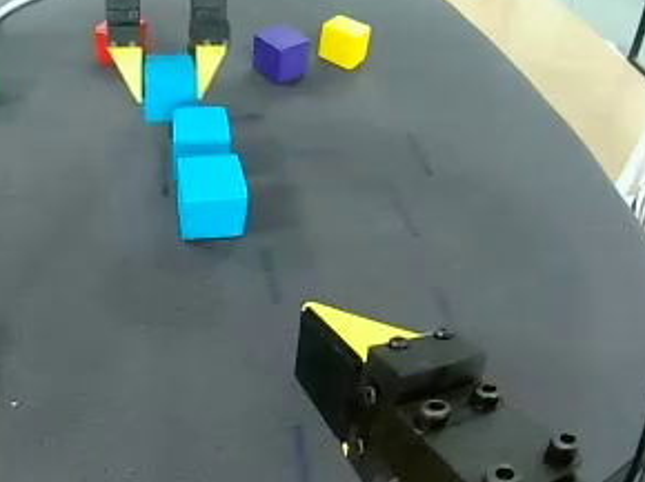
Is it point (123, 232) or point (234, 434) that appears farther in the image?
point (123, 232)

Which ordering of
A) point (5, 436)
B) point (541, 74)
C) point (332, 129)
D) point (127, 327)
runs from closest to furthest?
1. point (5, 436)
2. point (127, 327)
3. point (332, 129)
4. point (541, 74)

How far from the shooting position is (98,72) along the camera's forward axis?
0.301 meters

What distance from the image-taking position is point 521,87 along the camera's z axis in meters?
0.407

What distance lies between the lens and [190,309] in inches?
7.88

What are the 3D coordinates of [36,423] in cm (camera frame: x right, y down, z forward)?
(-10.1, 7.7, 14.9)

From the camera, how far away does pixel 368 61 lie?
0.379 m

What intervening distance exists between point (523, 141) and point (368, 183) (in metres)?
0.156

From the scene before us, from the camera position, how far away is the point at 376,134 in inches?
12.25

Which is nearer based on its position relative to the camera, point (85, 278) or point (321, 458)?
point (321, 458)

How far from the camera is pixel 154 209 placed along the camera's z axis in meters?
0.231

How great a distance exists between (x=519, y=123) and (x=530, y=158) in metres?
0.046

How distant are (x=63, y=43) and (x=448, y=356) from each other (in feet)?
1.258

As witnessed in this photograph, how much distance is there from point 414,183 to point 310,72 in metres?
0.131

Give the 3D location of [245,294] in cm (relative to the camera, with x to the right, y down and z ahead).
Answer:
(-3.4, 2.4, 21.3)

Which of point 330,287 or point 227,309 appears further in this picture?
point 330,287

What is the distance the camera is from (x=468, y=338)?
0.222m

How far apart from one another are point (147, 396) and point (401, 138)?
0.744ft

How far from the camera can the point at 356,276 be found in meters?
0.233

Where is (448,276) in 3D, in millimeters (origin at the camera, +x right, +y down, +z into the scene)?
(68, 20, 244)

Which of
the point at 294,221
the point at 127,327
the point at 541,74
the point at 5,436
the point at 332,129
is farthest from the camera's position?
the point at 541,74

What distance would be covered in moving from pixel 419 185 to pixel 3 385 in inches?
9.66

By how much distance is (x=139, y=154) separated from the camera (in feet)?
0.837
